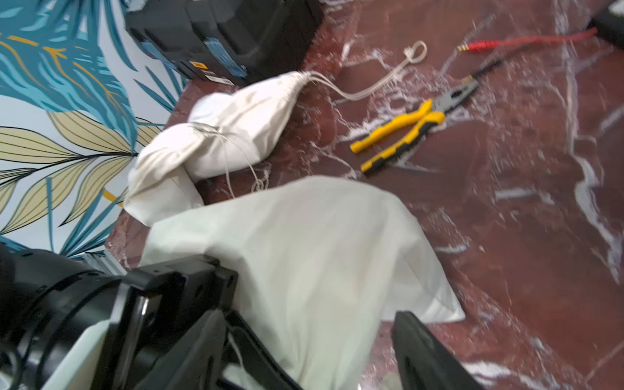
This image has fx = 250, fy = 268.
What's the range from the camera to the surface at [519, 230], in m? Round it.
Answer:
That's 0.27 meters.
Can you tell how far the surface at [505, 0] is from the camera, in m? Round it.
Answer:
It's 0.34 meters away.
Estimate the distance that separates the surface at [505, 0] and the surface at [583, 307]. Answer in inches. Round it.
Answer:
About 14 inches, straight-line.
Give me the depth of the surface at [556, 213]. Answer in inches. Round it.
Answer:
About 10 inches from the camera.
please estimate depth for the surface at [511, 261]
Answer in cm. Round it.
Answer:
Its depth is about 27 centimeters.
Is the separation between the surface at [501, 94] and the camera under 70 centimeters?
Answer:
Yes
